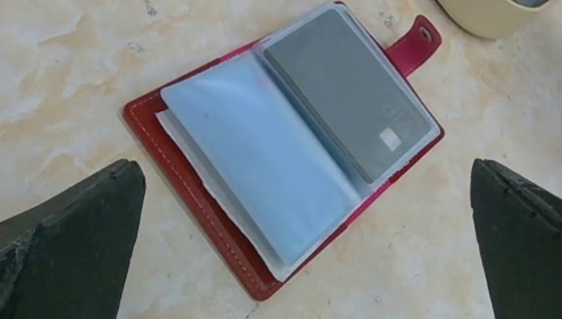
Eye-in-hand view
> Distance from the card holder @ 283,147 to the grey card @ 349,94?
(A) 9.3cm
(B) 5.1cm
B
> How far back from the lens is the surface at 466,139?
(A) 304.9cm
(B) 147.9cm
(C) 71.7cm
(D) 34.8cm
D
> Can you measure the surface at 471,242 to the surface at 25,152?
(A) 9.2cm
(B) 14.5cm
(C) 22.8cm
C
